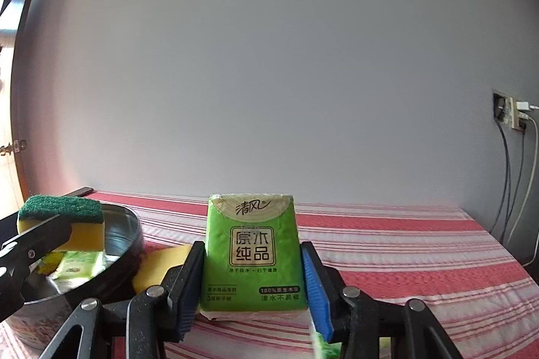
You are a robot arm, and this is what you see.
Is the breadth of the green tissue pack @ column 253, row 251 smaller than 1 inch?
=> no
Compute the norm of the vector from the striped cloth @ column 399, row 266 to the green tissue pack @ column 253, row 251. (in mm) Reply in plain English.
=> As the crow flies, the striped cloth @ column 399, row 266 to the green tissue pack @ column 253, row 251 is 235 millimeters.
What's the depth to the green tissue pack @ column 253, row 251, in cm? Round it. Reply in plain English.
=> In camera coordinates, the green tissue pack @ column 253, row 251 has a depth of 11 centimeters.
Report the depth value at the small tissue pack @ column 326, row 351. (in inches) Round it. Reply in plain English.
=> The camera is separated from the small tissue pack @ column 326, row 351 by 5 inches.
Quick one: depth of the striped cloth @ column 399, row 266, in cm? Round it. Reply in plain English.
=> The camera is separated from the striped cloth @ column 399, row 266 by 23 centimeters.
